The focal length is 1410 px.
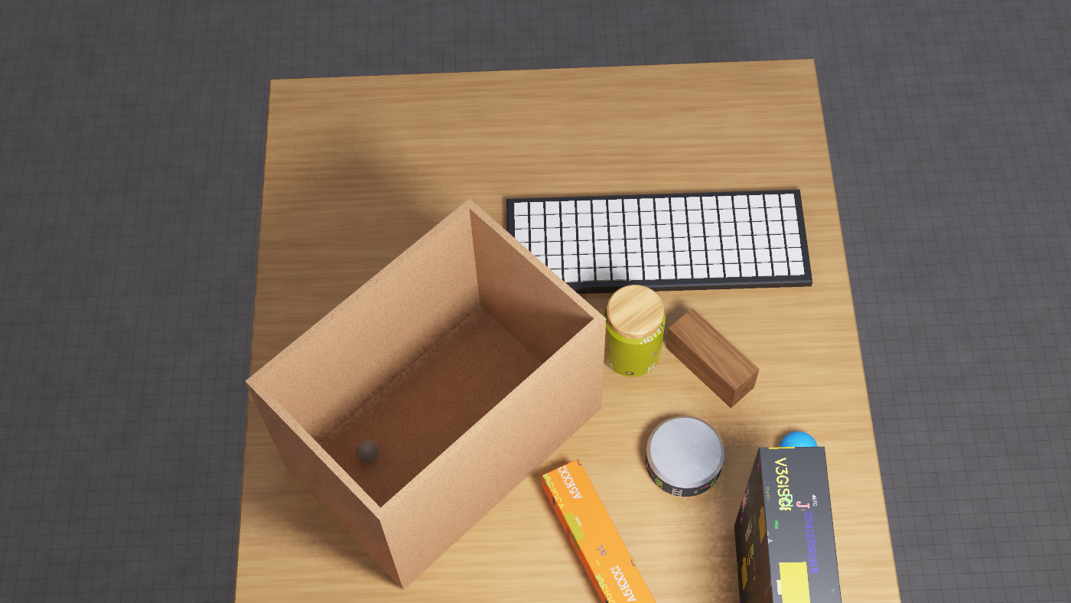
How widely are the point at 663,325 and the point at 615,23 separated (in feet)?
5.239

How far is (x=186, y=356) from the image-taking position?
2662 mm

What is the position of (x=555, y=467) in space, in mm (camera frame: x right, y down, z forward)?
(23, 184, 1569)

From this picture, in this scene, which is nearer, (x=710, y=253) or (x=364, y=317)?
(x=364, y=317)

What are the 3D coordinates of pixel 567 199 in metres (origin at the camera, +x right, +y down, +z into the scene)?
(0.039, -0.124, 1.720)

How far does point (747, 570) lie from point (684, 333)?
29.1 cm

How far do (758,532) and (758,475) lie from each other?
0.180 ft

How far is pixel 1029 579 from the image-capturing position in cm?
242.9

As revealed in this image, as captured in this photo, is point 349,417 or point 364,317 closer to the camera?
point 364,317

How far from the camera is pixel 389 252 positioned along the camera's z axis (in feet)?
5.592

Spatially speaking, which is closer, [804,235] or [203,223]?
[804,235]

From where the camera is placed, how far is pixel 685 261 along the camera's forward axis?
167.2cm

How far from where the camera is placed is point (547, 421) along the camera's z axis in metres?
1.487

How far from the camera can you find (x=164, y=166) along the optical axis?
2868mm

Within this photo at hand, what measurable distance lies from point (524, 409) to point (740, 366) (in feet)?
0.951

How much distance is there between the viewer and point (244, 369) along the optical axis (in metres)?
2.646

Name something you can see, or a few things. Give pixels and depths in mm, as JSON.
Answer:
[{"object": "can", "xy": [685, 456], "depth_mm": 1535}, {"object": "ball", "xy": [367, 451], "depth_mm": 1553}]

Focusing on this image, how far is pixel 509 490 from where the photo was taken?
1550mm
